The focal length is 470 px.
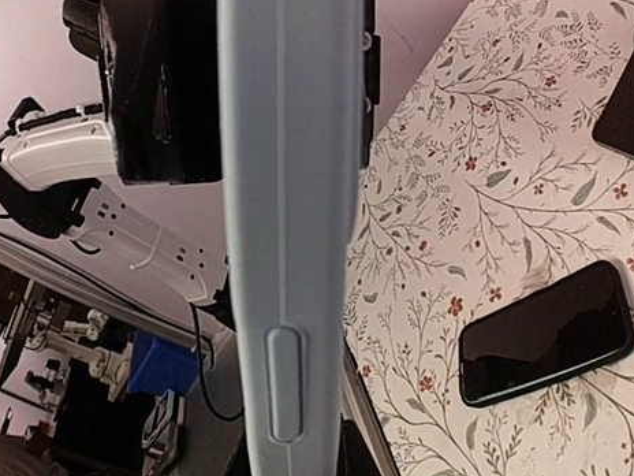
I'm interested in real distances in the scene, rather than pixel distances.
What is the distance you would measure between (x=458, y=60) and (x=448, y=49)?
4.8cm

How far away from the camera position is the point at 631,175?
0.309 meters

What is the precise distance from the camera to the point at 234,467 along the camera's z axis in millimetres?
77

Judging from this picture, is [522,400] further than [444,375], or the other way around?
[444,375]

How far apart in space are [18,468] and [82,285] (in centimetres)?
225.8

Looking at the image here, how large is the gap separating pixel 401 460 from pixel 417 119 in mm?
435

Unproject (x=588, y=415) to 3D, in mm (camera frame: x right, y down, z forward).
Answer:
(186, 123, 268)

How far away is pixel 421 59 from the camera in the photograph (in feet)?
2.359

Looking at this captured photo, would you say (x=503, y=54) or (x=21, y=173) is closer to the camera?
(x=21, y=173)

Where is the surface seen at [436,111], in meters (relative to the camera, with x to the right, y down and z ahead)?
(0.160, -0.166, 0.590)

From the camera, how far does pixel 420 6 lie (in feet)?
2.214

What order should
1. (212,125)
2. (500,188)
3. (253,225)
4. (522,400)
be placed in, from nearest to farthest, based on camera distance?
1. (253,225)
2. (212,125)
3. (522,400)
4. (500,188)

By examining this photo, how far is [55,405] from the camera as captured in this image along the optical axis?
313.4 cm

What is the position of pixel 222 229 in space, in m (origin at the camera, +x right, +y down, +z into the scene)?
(-0.163, -0.015, 0.792)

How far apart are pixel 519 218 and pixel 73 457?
10.758 ft

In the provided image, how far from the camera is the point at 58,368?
131.38 inches

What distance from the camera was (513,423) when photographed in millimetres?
317

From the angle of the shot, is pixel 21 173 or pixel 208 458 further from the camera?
pixel 208 458

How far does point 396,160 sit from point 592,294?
37.1cm

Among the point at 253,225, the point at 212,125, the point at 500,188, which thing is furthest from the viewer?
the point at 500,188

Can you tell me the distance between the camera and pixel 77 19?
0.198 m

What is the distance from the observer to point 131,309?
0.816 metres

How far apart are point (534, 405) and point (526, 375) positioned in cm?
2.4
